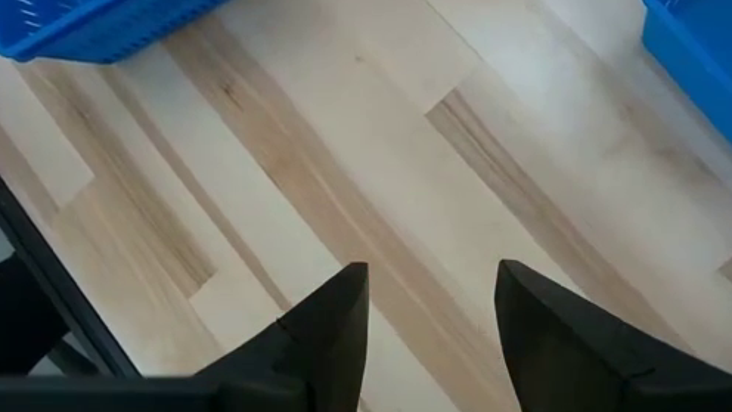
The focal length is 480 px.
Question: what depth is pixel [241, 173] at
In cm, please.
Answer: 29.1 cm

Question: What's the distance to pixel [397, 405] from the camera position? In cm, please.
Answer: 27.0 cm

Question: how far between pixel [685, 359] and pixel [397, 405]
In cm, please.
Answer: 23.0 cm

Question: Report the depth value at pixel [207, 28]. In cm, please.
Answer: 29.5 cm

